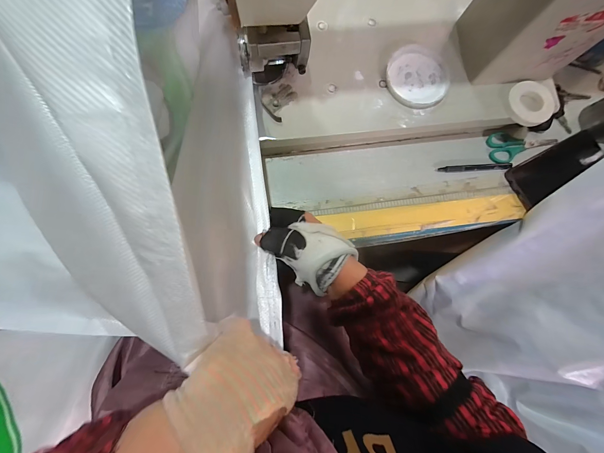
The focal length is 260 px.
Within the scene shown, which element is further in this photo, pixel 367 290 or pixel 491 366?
pixel 491 366

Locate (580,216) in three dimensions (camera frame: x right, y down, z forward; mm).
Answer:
(401, -15, 381)

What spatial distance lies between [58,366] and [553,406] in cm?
86.2

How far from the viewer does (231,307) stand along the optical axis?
335 millimetres

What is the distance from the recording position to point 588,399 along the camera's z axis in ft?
1.453

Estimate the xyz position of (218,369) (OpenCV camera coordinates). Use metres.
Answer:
(-0.062, 0.107, 0.199)

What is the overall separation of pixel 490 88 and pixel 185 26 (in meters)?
0.430

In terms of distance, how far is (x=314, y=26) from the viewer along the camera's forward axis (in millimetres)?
388

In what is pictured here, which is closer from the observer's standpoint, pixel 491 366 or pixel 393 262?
pixel 491 366

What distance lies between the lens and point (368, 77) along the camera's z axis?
384 millimetres

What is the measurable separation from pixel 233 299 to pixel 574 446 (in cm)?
61.6

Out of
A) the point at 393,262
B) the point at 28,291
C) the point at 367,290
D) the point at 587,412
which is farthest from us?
the point at 393,262

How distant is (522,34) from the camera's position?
1.017 ft

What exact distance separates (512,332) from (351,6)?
2.018 feet

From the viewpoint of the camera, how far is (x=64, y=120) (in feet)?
0.395

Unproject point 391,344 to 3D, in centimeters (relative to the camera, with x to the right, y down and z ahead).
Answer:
(9.0, 11.9, 26.8)

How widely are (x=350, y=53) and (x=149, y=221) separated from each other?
38.4 cm

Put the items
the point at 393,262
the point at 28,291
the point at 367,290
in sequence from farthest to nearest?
the point at 393,262 > the point at 28,291 > the point at 367,290

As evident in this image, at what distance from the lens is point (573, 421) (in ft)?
1.476

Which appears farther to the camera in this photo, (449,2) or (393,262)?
(393,262)

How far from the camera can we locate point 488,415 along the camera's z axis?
249mm

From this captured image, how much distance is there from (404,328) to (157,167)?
266mm

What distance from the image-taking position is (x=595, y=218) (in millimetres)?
375
